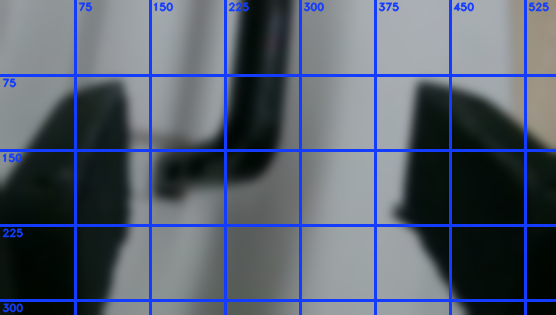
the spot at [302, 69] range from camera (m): 0.160
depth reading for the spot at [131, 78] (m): 0.158
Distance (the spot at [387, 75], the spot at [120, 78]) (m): 0.070
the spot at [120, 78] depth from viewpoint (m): 0.157
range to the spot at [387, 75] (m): 0.162
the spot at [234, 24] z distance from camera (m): 0.161
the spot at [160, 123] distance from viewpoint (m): 0.155
